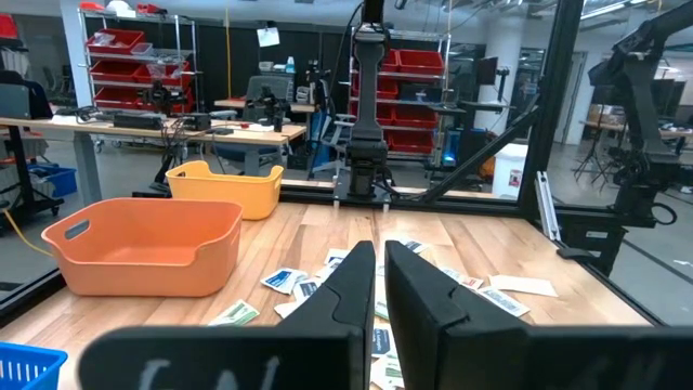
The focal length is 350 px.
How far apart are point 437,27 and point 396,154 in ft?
5.587

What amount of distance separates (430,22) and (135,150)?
394.0 centimetres

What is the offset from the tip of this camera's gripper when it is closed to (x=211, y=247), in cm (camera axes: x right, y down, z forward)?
(-16.4, 3.6, 28.2)

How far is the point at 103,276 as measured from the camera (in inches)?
15.37

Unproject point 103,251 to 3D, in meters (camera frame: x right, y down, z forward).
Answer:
(-0.337, 0.073, 0.476)

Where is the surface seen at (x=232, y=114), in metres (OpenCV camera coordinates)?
(-0.944, -0.677, 2.820)

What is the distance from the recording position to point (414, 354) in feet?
0.247

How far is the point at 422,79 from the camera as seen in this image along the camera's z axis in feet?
14.187

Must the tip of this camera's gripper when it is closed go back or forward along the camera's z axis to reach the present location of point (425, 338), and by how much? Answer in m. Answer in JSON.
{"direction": "back", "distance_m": 0.042}

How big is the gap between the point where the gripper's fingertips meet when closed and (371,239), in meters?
0.501

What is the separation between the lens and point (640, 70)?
30.06 inches

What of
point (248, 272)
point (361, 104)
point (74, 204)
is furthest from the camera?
point (74, 204)

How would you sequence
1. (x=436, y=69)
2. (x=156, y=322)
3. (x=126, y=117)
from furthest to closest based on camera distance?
1. (x=436, y=69)
2. (x=126, y=117)
3. (x=156, y=322)

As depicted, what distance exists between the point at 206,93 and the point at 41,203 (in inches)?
98.51

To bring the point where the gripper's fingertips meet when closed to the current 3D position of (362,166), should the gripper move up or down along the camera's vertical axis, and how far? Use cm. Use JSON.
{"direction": "up", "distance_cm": 8.7}

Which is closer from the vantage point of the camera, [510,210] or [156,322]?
[156,322]

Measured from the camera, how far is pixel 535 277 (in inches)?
20.36

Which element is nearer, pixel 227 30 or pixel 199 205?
pixel 199 205

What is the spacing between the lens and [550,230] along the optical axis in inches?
26.56

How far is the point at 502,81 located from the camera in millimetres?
3895

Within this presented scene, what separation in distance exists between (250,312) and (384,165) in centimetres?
45.6

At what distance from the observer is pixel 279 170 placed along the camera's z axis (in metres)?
0.717

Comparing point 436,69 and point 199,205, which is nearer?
point 199,205

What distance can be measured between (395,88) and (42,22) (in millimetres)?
4276

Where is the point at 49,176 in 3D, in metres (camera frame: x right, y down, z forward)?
(-2.490, -0.184, 2.877)

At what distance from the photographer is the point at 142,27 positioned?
442.2 cm

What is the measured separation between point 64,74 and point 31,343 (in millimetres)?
5321
